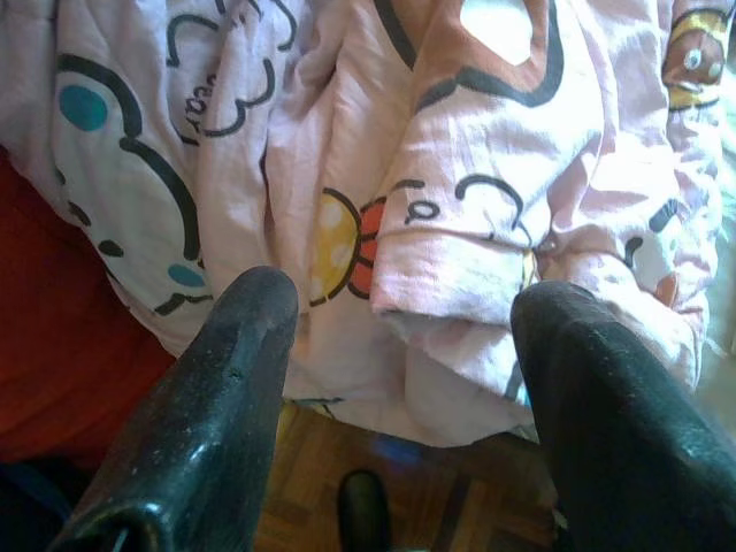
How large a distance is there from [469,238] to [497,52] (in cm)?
9.2

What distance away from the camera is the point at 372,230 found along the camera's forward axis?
0.242m

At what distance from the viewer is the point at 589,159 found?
268mm

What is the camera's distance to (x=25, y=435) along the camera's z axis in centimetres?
44.3

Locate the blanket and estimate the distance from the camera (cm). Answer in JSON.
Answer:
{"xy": [461, 171], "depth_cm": 20.3}

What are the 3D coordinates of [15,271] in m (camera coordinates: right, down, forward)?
(-0.272, -0.003, 0.353)

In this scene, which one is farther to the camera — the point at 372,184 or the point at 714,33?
the point at 714,33

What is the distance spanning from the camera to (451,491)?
681mm

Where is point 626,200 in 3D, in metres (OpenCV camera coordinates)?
(0.155, -0.045, 0.273)

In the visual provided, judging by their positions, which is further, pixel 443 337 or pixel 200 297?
pixel 200 297

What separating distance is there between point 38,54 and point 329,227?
18.1 cm

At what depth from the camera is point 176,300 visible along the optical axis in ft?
1.157

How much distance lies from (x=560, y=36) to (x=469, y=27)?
0.063 metres

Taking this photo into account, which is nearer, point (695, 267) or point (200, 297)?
point (695, 267)

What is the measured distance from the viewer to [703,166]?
1.001 feet

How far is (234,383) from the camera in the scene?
6.3cm

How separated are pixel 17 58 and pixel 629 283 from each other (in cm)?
36.0

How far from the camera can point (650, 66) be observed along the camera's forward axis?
30.4 centimetres
